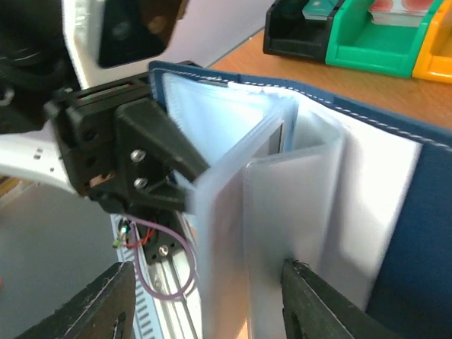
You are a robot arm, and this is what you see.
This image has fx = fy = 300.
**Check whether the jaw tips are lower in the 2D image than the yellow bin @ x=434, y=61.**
yes

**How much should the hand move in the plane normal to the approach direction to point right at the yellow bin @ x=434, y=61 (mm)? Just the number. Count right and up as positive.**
(280, 35)

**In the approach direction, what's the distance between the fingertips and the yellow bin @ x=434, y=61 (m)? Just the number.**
0.323

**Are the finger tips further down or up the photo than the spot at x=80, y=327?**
up

